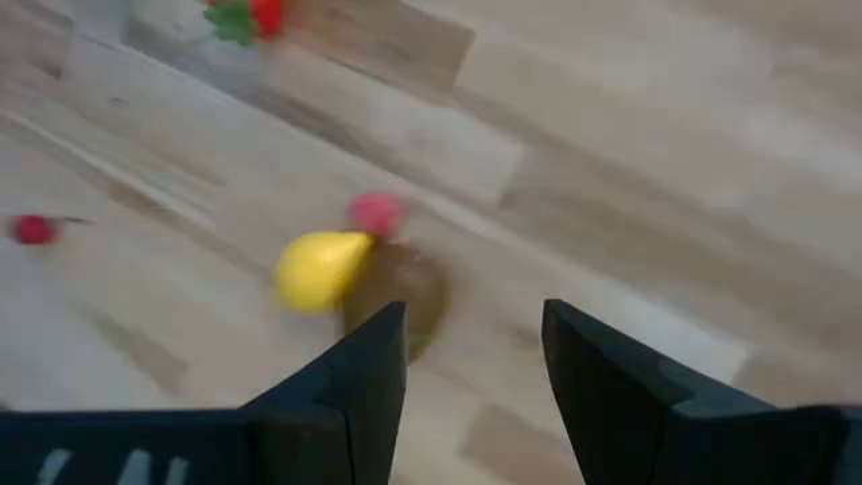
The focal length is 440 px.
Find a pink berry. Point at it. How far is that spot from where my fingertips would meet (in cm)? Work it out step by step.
Where the fingertips would meet: pixel (480, 319), depth ≈ 10.9 cm
Pink berry: pixel (375, 213), depth ≈ 23.5 cm
Forward = object depth - fingertip depth = 23.5 - 10.9 = 12.6 cm
Right of the fingertips ≈ -4.4 cm
Down from the fingertips ≈ -3.5 cm
Total distance = sqrt(forward^2 + right^2 + down^2) = sqrt(12.6^2 + (-4.4)^2 + (-3.5)^2) = 13.8 cm
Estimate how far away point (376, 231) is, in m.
0.238
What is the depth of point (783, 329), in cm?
20.7
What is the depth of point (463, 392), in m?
0.252
